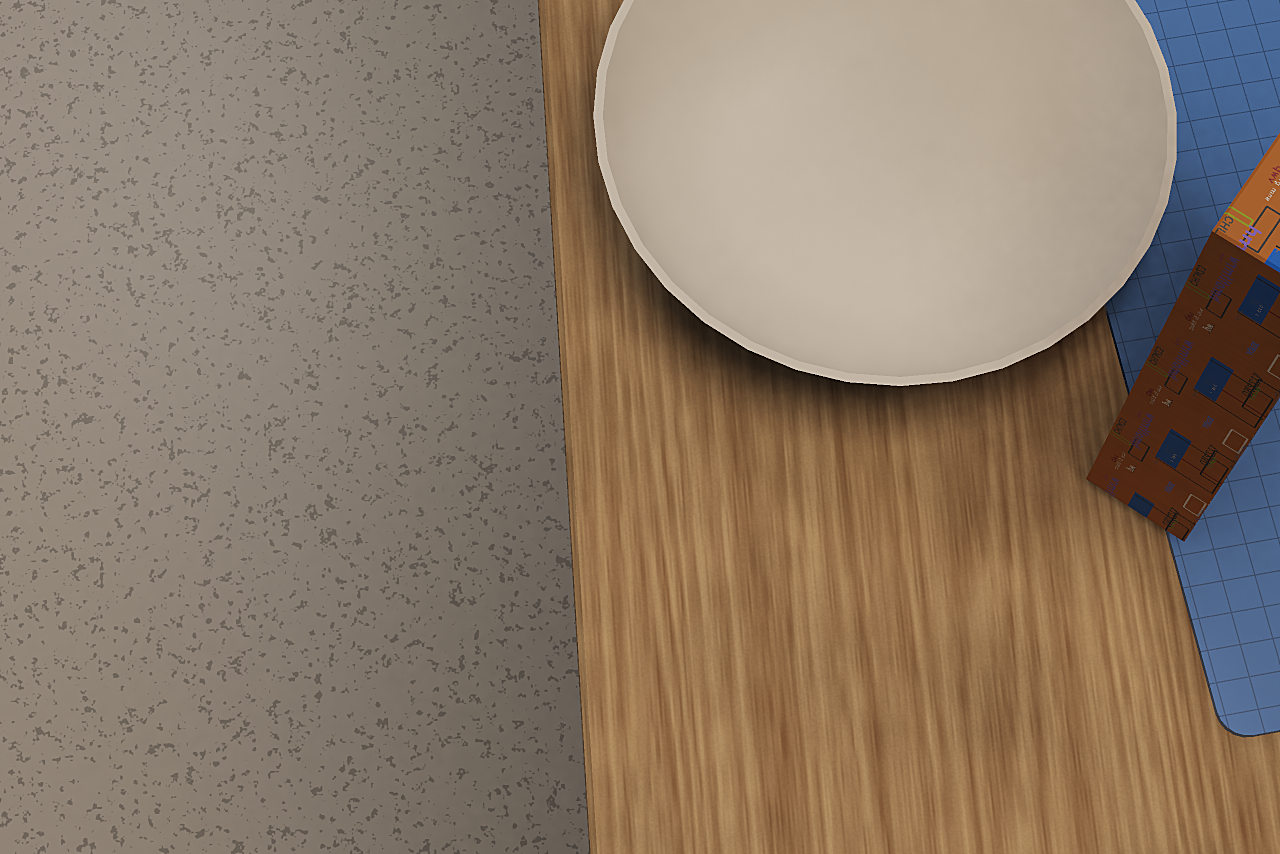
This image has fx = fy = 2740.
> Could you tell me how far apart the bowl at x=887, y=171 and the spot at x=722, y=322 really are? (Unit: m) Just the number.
0.096
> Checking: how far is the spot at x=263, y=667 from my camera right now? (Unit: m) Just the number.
1.522
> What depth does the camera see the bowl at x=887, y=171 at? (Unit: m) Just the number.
0.907
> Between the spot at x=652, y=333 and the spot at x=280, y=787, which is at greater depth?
spot at x=280, y=787
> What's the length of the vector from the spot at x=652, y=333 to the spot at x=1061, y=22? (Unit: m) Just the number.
0.172
